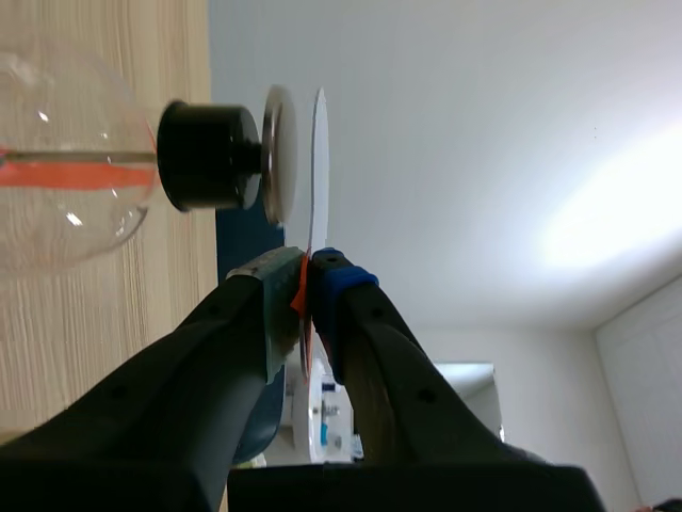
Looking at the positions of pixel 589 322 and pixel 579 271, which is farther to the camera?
pixel 589 322

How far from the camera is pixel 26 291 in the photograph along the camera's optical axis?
0.225 meters

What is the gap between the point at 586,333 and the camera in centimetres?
281.7

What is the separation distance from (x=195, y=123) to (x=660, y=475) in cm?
298.6

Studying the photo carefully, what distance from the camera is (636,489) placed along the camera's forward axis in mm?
2386

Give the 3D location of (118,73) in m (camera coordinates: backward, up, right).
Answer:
(-0.315, 0.138, -0.175)

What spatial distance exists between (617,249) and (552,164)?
0.772 meters

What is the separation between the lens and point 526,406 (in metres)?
2.642

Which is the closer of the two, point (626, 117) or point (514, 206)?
point (626, 117)

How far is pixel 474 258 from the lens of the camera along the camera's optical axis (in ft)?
6.558

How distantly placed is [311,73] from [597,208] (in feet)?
4.066

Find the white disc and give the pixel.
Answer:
(318, 160)

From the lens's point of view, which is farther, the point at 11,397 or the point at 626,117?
the point at 626,117

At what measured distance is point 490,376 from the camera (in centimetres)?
274.4

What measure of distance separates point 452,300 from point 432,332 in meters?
0.521

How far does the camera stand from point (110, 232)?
0.305 metres

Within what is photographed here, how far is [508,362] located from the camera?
9.082 ft

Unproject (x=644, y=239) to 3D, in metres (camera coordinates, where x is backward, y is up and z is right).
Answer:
(-1.814, 0.063, 1.307)
